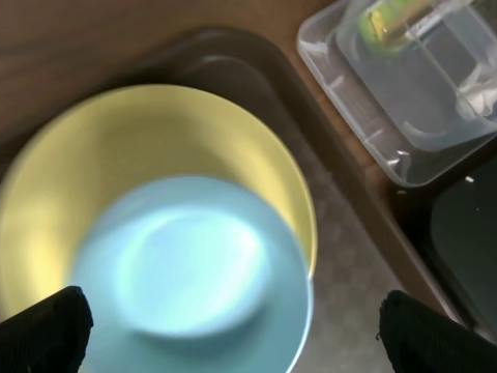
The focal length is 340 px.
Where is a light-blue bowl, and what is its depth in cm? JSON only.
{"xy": [189, 274], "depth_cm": 21.0}
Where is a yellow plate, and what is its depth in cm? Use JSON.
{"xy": [148, 133], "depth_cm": 21.7}
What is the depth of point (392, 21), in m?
0.23
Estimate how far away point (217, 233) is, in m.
0.21
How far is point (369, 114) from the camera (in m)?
0.23
